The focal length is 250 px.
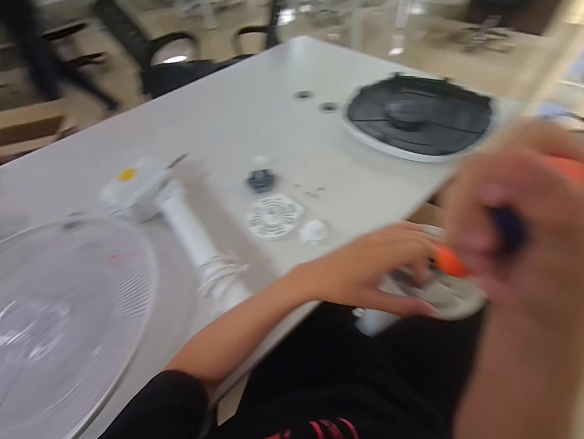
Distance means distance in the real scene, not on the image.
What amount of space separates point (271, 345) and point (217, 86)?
1132 millimetres

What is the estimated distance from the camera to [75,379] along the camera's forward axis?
39.6cm

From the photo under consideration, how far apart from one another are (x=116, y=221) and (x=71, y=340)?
9.45 inches

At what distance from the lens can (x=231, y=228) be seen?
821 millimetres

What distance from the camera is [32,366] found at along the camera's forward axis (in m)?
0.418

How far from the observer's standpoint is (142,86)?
5.941 feet

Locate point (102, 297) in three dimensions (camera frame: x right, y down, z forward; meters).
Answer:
(-0.366, 0.151, 0.488)

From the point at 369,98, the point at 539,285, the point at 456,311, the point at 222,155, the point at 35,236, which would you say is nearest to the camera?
the point at 539,285

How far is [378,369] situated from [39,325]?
2.081 ft

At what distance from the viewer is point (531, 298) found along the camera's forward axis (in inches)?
5.46

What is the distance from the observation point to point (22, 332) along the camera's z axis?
417 millimetres

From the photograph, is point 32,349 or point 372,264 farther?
point 32,349

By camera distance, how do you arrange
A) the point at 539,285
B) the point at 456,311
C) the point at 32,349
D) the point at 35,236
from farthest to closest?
the point at 35,236 > the point at 32,349 > the point at 456,311 > the point at 539,285

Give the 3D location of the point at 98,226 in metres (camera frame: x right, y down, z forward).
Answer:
(-0.439, 0.017, 0.573)

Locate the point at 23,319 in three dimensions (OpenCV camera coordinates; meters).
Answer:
(-0.460, 0.171, 0.434)

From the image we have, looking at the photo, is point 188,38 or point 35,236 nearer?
point 35,236

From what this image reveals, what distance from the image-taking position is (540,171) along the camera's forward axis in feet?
0.325

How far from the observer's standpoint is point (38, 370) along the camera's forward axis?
41.4 centimetres

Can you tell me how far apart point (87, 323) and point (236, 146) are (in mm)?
554

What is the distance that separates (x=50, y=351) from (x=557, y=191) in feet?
2.164

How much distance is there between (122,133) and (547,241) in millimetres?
1323

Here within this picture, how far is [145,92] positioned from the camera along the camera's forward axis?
1.789m

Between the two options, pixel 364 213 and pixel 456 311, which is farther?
pixel 364 213
